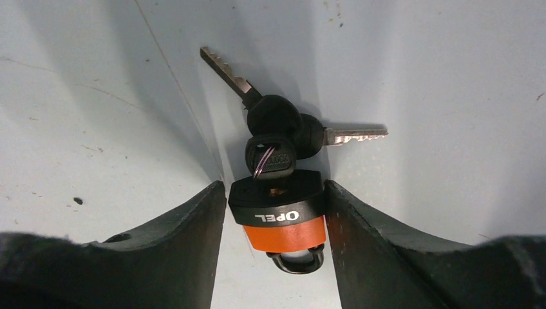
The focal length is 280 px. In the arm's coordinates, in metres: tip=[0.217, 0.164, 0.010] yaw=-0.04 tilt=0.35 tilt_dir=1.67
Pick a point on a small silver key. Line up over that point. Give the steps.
Small silver key: at (245, 90)
Going straight down, the gripper lands at: (274, 187)
Offset right in the image ≈ -0.012 m
Offset up in the image ≈ 0.055 m
Image right, in the arm's axes = (cos(yaw), sin(yaw)) = (cos(-0.04), sin(-0.04)) = (0.999, -0.040)
Image up, in the arm's axes = (-sin(yaw), cos(yaw)) = (0.040, 0.999)
Move = offset right × image right + offset up × image up = -0.012 × (0.999, -0.040) + 0.055 × (0.040, 0.999) = (-0.010, 0.055) m
Target = tip + move = (0.217, 0.164) + (-0.010, 0.055) = (0.207, 0.219) m
Distance to move = √((-0.010)² + 0.055²) = 0.056 m
Lined up to begin with (within 0.02 m)? 0.056 ≥ 0.02, so no
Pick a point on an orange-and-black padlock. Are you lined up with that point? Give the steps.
Orange-and-black padlock: at (277, 207)
Going straight down, the gripper lands at: (274, 187)
Offset right in the image ≈ 0.004 m
Offset up in the image ≈ 0.011 m, after correcting for the viewing angle (in raw pixels, the point is below the landing spot)
Image right, in the arm's axes = (cos(yaw), sin(yaw)) = (cos(-0.04), sin(-0.04)) = (0.999, -0.040)
Image up, in the arm's axes = (-sin(yaw), cos(yaw)) = (0.040, 0.999)
Move = offset right × image right + offset up × image up = 0.004 × (0.999, -0.040) + 0.011 × (0.040, 0.999) = (0.004, 0.011) m
Target = tip + move = (0.217, 0.164) + (0.004, 0.011) = (0.221, 0.175) m
Distance to move = √(0.004² + 0.011²) = 0.012 m
Lined up (within 0.02 m)? 0.012 < 0.02, so yes
